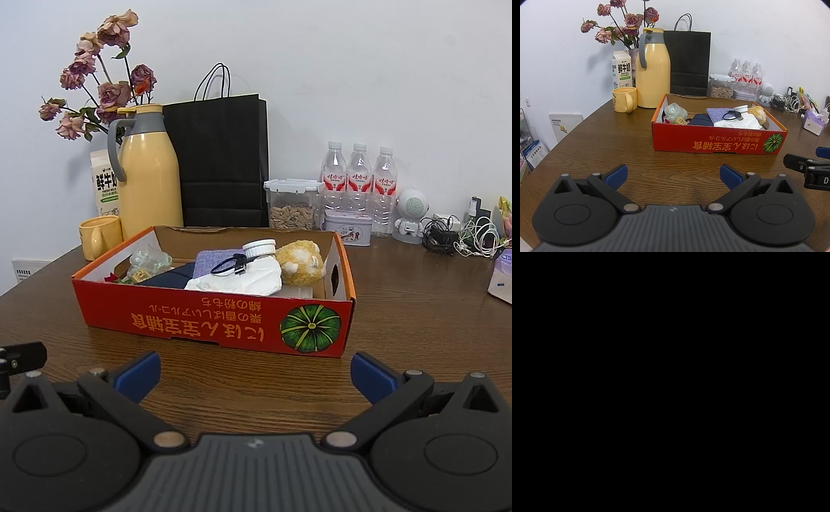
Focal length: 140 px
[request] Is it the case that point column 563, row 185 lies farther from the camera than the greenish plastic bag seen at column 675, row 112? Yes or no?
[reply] no
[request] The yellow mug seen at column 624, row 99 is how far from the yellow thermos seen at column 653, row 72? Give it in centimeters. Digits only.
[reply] 14.2
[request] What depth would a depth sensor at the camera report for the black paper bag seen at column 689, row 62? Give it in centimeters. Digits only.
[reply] 59.0
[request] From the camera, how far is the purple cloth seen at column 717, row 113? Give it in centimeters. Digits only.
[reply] 37.0
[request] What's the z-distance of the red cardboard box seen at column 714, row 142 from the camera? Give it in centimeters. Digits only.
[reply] 29.6
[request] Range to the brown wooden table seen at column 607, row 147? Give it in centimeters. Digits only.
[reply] 32.3
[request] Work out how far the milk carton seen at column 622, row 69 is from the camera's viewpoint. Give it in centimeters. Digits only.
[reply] 56.0
